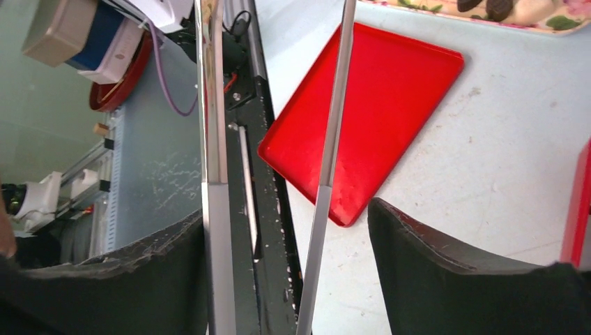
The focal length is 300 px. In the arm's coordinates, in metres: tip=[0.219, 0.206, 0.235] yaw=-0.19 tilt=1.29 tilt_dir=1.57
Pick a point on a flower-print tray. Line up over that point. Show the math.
Flower-print tray: at (557, 24)
Where the gripper would land: (413, 243)
Gap right in the image ≈ 0.170 m
Gap up in the image ≈ 0.205 m
Image right, in the arm's axes = (cos(yaw), sin(yaw)) = (cos(-0.19), sin(-0.19)) = (0.982, -0.189)
Image up, in the arm's axes = (-sin(yaw), cos(yaw)) = (0.189, 0.982)
Move = gap right * image right + gap up * image up = 0.170 * (0.982, -0.189) + 0.205 * (0.189, 0.982) = (0.206, 0.169) m
Goal = tip + move = (0.219, 0.206) + (0.206, 0.169) = (0.425, 0.375) m
Length of the move = sqrt(0.206^2 + 0.169^2) = 0.266 m
Lined up before moving (within 0.02 m)? 0.266 >= 0.02, so no
